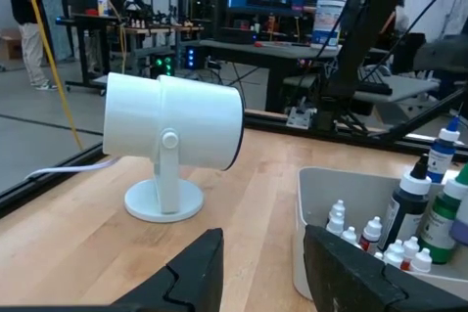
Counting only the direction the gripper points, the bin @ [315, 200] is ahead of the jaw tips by 10 in.
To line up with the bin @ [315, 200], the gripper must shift right.
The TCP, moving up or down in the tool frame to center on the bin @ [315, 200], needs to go 4 in down.
